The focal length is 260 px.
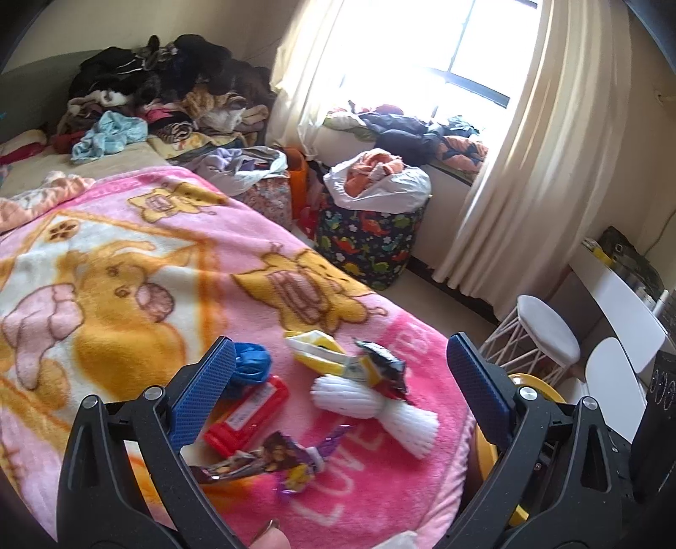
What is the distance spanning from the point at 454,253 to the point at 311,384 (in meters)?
1.196

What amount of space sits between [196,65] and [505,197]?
1.828 meters

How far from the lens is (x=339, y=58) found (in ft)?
4.164

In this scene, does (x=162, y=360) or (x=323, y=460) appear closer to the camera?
(x=323, y=460)

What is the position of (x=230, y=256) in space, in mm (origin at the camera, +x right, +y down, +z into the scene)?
(-164, -19, 376)

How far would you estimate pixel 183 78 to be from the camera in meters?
0.975

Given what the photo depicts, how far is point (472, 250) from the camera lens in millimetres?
1207

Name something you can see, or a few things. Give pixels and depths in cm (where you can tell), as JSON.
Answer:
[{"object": "dinosaur-print hamper", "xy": [367, 245], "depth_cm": 119.4}, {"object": "white stool", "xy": [545, 333], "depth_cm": 63.9}, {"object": "purple wrapper", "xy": [270, 462], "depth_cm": 15.0}, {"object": "white foam net", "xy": [372, 400]}, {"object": "red packet", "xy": [249, 414], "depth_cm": 17.9}, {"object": "yellow wrapper", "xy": [317, 350], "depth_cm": 26.4}]

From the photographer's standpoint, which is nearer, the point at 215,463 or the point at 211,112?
the point at 215,463

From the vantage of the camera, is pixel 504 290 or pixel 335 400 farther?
pixel 504 290

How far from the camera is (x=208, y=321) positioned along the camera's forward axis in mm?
263

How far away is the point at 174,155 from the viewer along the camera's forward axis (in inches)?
45.12

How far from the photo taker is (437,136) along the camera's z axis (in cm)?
125.3

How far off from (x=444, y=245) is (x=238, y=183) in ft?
3.723

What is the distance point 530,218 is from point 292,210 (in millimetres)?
1365

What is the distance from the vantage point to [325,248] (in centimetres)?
135.3

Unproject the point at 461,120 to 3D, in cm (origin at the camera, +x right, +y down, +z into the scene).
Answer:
(78.7, -94.1, 132.8)

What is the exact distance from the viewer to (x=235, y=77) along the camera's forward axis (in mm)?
1194
